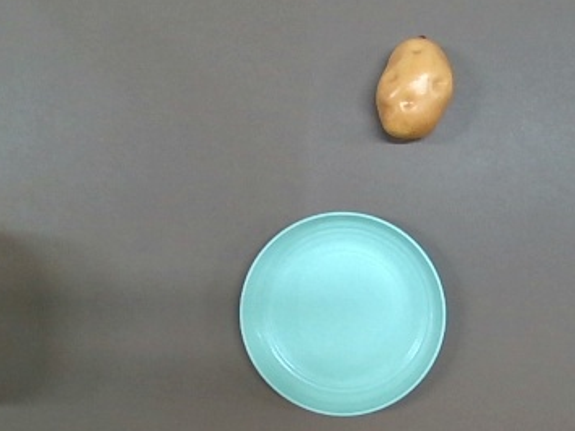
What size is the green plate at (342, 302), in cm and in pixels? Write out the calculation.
True span ≈ 19.6 cm
Edges: (240, 314), (444, 314)
Apparent span = 444 - 240 = 204 px
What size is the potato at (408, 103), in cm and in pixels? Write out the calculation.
True span ≈ 9.0 cm
Edges: (393, 137), (435, 44)
Apparent span = √((435 - 393)² + (137 - 44)²) = 102 px
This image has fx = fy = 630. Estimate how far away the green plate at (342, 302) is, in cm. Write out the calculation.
Depth = focal length · true span / apparent span = 630 · 19.6 / 204 = 60.5 cm
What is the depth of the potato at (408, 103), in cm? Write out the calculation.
Depth = focal length · true span / apparent span = 630 · 9.0 / 102 = 55.6 cm
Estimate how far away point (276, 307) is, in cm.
61.2
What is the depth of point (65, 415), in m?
0.637
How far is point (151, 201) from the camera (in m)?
0.619
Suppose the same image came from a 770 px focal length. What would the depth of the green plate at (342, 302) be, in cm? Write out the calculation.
Depth = focal length · true span / apparent span = 770 · 19.6 / 204 = 74.0 cm
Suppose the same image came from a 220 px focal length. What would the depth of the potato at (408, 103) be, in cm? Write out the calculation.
Depth = focal length · true span / apparent span = 220 · 9.0 / 102 = 19.4 cm
